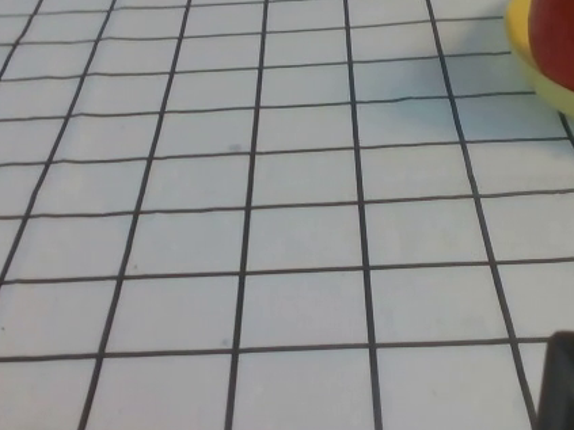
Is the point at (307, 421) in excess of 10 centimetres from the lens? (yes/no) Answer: yes
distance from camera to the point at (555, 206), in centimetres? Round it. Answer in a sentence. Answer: From the lens, the point at (555, 206) is about 33 centimetres away.
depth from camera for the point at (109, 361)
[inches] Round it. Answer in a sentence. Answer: Relative to the camera, the point at (109, 361) sits at a depth of 11 inches.
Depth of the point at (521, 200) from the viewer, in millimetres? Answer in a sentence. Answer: Looking through the camera, the point at (521, 200) is about 338 millimetres away.
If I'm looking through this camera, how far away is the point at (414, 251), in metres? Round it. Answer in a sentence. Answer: The camera sees the point at (414, 251) at a depth of 0.32 metres.
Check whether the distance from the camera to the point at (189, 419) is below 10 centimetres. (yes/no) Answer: no
